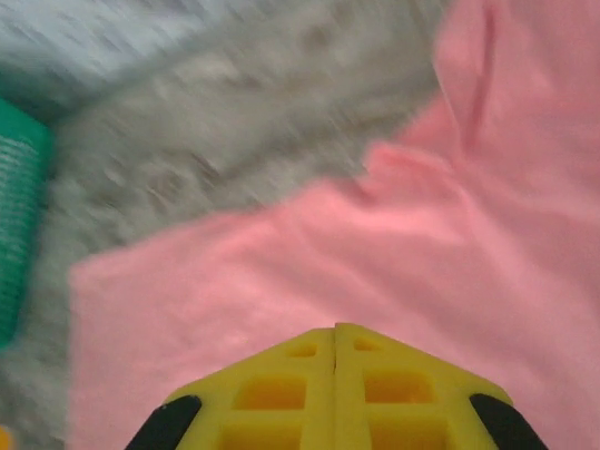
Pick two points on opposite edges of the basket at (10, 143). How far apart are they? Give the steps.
Real span ≈ 27.7 cm
Edge pixels: (12, 107), (12, 338)
Span in the image = 338 − 107 = 231 px
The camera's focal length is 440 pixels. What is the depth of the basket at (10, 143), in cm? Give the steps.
Distance = focal length × real span / span in the image = 440 × 27.7 / 231 = 52.8 cm
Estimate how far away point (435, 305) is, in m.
0.26
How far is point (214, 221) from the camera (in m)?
0.38
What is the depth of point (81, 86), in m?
0.57
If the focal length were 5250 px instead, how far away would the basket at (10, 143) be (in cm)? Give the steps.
Distance = focal length × real span / span in the image = 5250 × 27.7 / 231 = 629.5 cm
